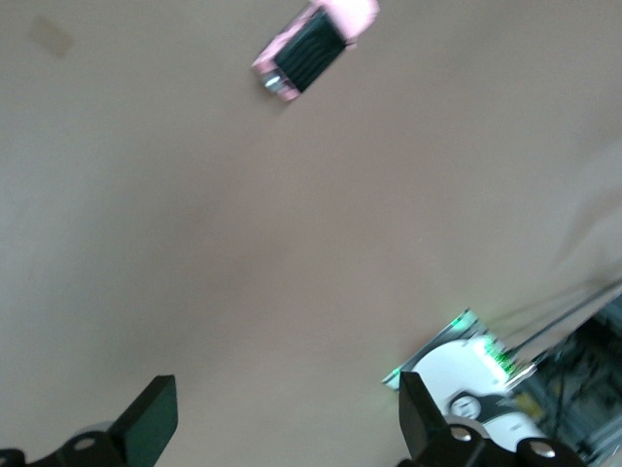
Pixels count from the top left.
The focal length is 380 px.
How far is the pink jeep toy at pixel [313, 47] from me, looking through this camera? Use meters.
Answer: 0.380
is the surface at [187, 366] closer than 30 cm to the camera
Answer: No
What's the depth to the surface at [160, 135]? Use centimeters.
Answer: 38.9
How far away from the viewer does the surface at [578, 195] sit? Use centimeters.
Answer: 56.9
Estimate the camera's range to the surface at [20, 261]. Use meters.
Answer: 0.405
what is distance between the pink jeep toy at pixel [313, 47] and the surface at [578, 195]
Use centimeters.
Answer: 46.4
